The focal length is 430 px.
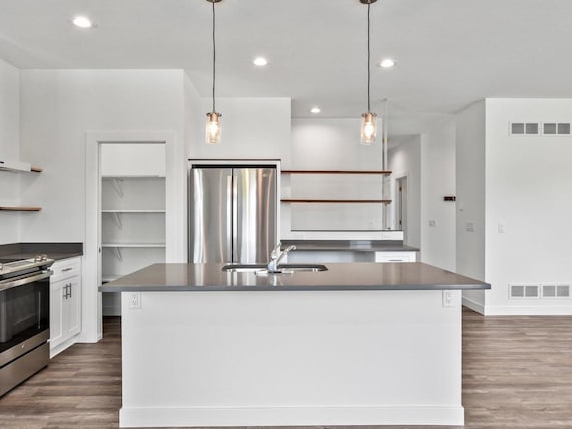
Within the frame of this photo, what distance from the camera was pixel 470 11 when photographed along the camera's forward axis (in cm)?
293

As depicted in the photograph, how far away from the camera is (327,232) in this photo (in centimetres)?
530

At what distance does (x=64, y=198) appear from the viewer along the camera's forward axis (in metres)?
4.11

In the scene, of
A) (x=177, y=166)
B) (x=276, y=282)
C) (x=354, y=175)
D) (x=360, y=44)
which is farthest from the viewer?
(x=354, y=175)

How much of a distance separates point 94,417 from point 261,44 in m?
2.93

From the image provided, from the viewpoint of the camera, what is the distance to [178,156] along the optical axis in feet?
13.6

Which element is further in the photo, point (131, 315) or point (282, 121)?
point (282, 121)

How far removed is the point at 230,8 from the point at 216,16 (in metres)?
0.16

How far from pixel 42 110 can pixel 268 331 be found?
3233 mm

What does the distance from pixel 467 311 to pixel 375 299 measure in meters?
3.63

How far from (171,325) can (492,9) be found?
2.91 metres

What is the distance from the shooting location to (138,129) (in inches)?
163

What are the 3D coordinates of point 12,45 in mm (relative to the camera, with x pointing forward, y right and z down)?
(3512, -2252, -1391)

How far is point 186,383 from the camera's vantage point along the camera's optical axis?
2520 millimetres

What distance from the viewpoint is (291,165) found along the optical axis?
19.0 feet

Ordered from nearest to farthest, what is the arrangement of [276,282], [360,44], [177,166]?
[276,282] < [360,44] < [177,166]

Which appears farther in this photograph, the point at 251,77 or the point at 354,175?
the point at 354,175

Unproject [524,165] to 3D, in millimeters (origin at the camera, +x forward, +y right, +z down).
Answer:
(5328, 2929, -606)

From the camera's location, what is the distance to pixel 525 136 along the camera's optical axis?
17.5 ft

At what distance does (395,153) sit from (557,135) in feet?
13.7

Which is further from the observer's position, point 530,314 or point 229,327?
point 530,314

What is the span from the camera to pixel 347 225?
20.4ft

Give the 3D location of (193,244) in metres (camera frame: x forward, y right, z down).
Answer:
(4.38, -0.95, 0.31)
